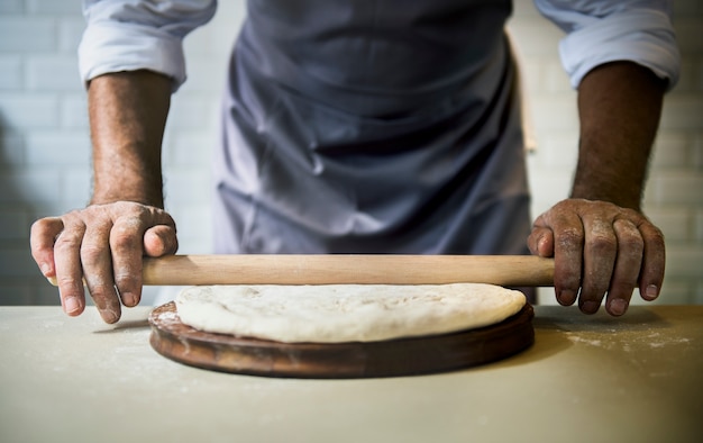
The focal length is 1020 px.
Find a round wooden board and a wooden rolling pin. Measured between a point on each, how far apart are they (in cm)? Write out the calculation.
Round wooden board: pixel (338, 352), depth ≈ 73.2 cm
Wooden rolling pin: pixel (348, 271), depth ≈ 88.4 cm
Gap across the image ≈ 5.1 cm
Depth gap = 88.4 − 73.2 = 15.2 cm
Straight-line distance = √(gap across the image² + depth gap²) = √(5.1² + 15.2²) = 16.0 cm
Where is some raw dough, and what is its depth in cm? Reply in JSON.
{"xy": [344, 310], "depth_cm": 76.7}
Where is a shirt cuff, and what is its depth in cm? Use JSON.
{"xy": [623, 45], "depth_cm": 108.4}
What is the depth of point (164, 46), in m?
1.104
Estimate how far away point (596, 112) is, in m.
1.079
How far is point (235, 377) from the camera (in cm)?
73.9
